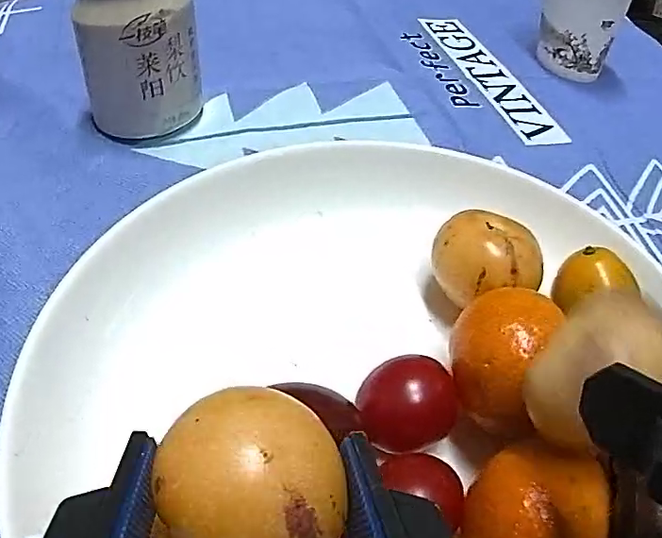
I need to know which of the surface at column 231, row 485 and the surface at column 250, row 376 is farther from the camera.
the surface at column 250, row 376
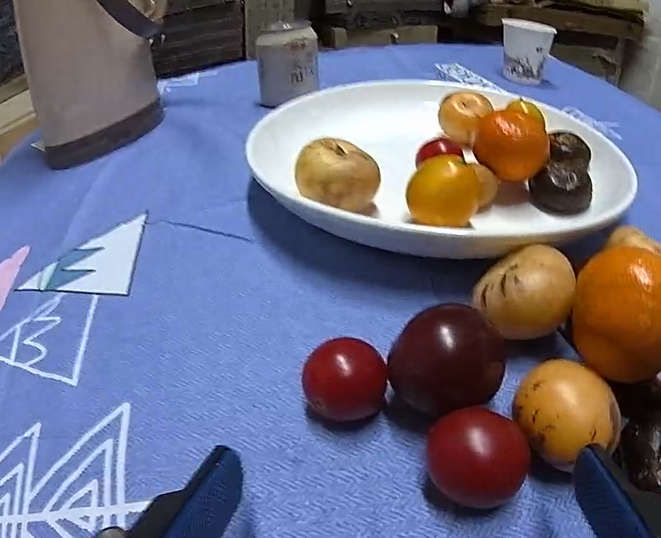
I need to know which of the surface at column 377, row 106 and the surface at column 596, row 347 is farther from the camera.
the surface at column 377, row 106
